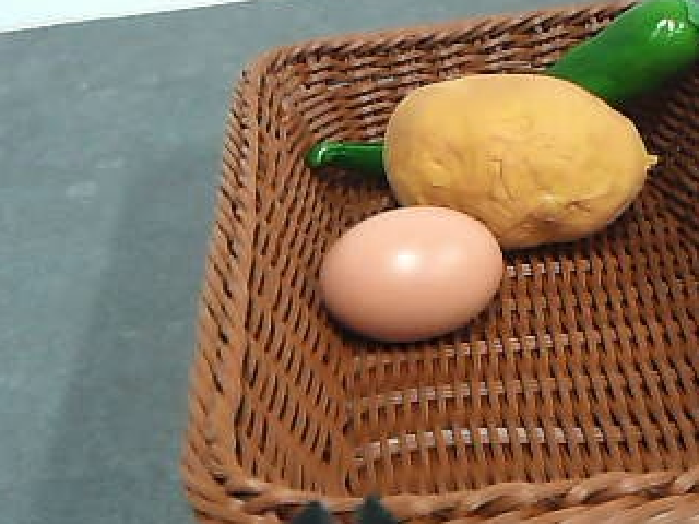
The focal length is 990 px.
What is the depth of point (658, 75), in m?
0.383
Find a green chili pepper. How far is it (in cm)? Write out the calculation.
Location: (632, 49)
Edges: (630, 10), (673, 75)
Span in the image = sqrt((673 - 630)**2 + (75 - 10)**2) = 78 px
Actual span ~ 3.1 cm
Depth = focal length * actual span / span in the image = 990 * 3.1 / 78 = 39.3 cm
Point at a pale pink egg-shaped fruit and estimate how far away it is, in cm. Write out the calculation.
Location: (413, 269)
Edges: (320, 275), (503, 275)
Span in the image = 503 - 320 = 183 px
Actual span ~ 5.9 cm
Depth = focal length * actual span / span in the image = 990 * 5.9 / 183 = 31.9 cm
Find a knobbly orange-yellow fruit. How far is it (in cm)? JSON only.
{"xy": [518, 158], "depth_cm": 33.2}
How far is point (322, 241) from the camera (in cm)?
36.9
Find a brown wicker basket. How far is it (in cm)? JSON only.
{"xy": [287, 400], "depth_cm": 27.1}
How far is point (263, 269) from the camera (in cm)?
29.5
